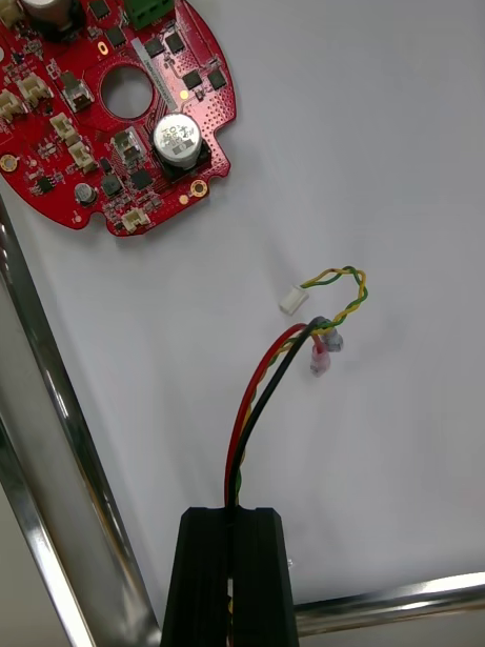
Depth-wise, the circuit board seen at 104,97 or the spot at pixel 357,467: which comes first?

the circuit board seen at 104,97

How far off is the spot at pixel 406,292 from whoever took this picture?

16.1 cm

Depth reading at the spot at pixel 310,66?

14.7 cm

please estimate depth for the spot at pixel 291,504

18.4 cm

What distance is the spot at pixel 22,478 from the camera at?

15.7 cm

